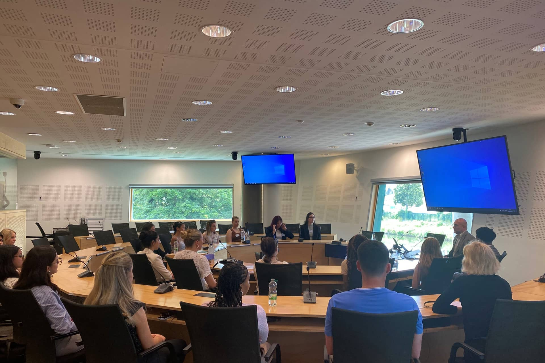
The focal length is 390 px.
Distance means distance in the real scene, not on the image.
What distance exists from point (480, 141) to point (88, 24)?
6.24 meters

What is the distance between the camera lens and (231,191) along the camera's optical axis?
14.6 m

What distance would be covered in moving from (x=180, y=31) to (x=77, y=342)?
2.55 m

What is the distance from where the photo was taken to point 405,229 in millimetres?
10547

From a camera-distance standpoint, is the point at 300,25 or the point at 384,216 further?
the point at 384,216

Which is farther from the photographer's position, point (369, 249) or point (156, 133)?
point (156, 133)

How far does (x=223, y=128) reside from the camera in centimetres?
746

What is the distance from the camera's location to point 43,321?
9.34ft

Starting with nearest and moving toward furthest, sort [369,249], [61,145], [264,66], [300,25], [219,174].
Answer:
[369,249], [300,25], [264,66], [61,145], [219,174]

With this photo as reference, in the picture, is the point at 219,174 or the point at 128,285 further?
the point at 219,174

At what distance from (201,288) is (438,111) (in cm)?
446

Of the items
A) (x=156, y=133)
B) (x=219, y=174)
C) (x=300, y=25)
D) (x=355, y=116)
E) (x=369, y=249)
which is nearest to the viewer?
(x=369, y=249)

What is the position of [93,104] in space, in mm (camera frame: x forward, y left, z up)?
(5453, 2501, 1079)

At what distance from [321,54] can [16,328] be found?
3486 millimetres

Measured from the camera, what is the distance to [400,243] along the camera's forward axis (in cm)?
1077

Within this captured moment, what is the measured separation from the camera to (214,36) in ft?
10.6

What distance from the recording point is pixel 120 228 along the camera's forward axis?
10273 millimetres

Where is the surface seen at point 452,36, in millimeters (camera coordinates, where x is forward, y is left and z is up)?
(3234, -1495, 1203)

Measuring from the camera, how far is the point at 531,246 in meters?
6.71

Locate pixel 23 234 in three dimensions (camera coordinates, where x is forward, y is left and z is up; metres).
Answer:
(10.09, 6.45, -1.36)

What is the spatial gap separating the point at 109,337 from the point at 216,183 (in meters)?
12.1

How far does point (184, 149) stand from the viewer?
34.3 feet

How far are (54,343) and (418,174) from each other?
8.50 m
